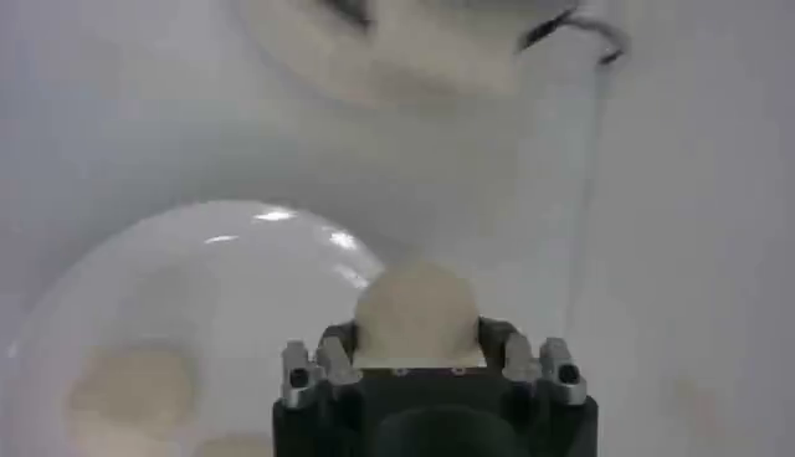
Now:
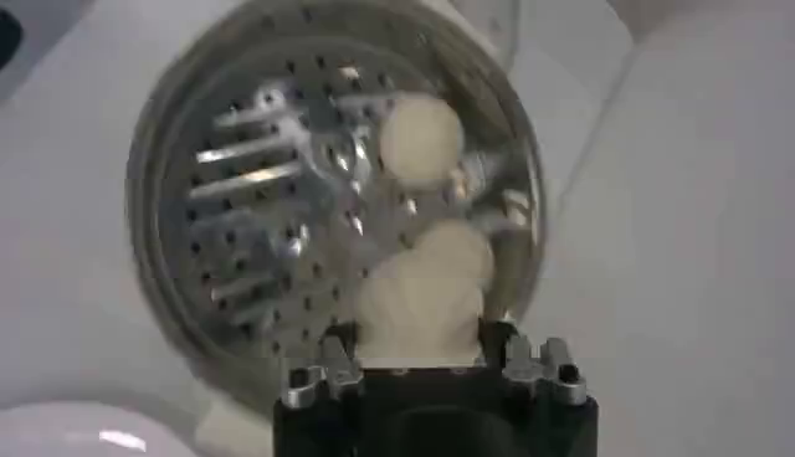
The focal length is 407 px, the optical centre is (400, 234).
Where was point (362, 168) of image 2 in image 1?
out of view
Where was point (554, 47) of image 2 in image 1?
out of view
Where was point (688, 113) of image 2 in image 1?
out of view
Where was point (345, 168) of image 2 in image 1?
out of view
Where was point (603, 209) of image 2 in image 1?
out of view
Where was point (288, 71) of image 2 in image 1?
out of view
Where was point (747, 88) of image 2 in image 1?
out of view
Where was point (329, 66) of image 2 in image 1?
out of view
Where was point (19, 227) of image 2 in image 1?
[69, 30]
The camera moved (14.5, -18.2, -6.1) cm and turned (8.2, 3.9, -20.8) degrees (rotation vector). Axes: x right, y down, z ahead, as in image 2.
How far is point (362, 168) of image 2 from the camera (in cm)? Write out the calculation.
Match in image 1: out of view, so can't triangulate
Estimated depth ≈ 34.4 cm
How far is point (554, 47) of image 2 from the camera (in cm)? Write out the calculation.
Match in image 1: out of view, so can't triangulate
Estimated depth ≈ 63.0 cm
